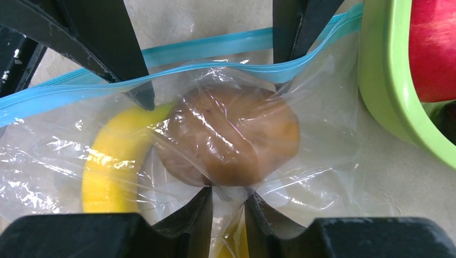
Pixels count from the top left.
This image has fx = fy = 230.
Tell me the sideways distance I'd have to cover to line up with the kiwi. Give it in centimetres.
right 0.2
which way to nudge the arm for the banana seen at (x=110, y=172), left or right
left
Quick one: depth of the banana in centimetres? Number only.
16.6
